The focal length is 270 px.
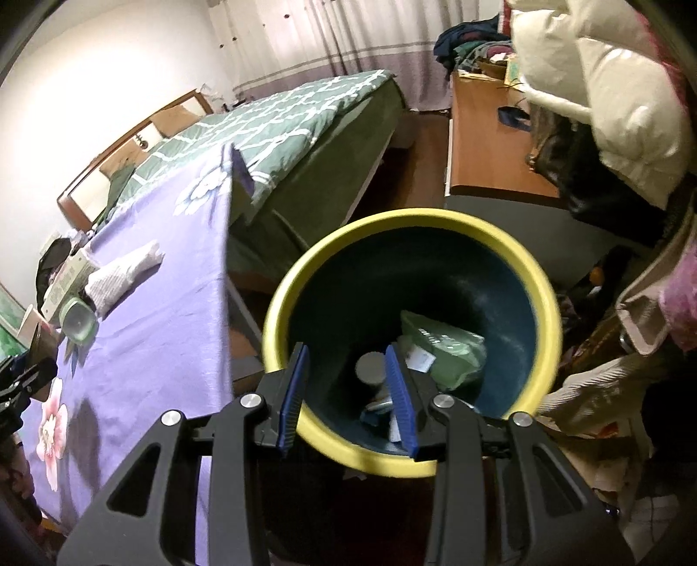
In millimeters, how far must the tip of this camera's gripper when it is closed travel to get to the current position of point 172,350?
131

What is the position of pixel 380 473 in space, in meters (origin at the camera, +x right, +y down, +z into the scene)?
(0.020, 0.108, 0.125)

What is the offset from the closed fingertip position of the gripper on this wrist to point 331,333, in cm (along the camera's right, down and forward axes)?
(-1.7, 1.7, 16.2)

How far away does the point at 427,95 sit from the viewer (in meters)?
2.060

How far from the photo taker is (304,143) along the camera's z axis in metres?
0.795

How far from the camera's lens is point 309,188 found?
2.668 feet

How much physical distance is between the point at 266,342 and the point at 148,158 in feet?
7.731

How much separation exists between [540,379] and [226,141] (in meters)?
1.606

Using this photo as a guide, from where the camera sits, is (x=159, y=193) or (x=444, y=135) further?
(x=444, y=135)

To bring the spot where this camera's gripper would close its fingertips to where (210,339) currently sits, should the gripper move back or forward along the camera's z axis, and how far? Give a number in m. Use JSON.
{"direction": "forward", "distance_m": 0.024}

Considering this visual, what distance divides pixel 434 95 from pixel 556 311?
275.1 centimetres

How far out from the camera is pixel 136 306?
0.699 ft

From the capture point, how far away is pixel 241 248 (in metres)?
0.713

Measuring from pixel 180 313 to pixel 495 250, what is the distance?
273 mm

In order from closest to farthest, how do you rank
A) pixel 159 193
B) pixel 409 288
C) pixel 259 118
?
pixel 409 288, pixel 159 193, pixel 259 118

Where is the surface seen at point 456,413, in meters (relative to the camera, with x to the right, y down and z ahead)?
(0.033, 0.039, 0.069)

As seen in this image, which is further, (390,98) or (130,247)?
(390,98)

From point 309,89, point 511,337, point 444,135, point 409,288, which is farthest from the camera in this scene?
point 444,135

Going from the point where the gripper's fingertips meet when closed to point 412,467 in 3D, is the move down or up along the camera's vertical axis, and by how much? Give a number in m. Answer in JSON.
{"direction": "down", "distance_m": 0.068}

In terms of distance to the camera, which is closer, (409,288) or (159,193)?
(409,288)

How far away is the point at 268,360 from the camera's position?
0.190 metres

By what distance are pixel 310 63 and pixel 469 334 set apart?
3.123m

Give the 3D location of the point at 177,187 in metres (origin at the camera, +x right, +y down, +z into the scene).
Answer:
(-0.289, -0.167, 0.373)

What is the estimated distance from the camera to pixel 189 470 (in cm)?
5.3

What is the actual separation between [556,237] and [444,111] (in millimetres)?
2417

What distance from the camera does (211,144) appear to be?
4.443 ft

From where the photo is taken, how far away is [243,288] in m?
0.898
